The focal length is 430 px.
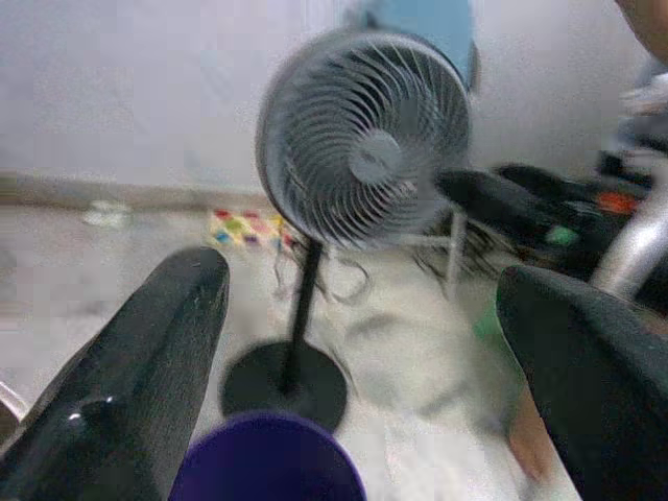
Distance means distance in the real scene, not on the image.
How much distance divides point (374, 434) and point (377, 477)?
87 mm

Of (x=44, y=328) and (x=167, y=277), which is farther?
(x=44, y=328)

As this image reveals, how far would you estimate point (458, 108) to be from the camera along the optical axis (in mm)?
486

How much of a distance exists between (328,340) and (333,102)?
73.0cm

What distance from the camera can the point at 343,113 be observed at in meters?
0.457

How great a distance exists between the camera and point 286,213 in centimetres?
49.6

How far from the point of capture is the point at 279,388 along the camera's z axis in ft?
2.971

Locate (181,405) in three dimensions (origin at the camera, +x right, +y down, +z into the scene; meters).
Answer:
(-0.027, 0.026, 0.073)

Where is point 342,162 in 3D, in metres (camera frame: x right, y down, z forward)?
(0.005, -0.105, 0.488)

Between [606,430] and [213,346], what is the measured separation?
0.074m

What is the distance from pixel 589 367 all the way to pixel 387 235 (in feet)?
1.557

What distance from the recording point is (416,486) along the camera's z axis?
859mm

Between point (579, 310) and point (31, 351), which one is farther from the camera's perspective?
point (31, 351)

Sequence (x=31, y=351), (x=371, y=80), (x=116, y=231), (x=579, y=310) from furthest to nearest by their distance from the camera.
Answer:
(x=116, y=231), (x=31, y=351), (x=371, y=80), (x=579, y=310)

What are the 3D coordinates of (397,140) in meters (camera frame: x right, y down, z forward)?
(0.067, -0.129, 0.485)

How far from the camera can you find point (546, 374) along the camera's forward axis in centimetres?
8.3

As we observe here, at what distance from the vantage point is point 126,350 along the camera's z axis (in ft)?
0.201

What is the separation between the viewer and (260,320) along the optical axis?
3.476ft

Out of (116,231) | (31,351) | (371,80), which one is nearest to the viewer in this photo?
(371,80)

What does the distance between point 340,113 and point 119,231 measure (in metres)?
0.953

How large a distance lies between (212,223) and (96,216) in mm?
318

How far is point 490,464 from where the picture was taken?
3.055 feet
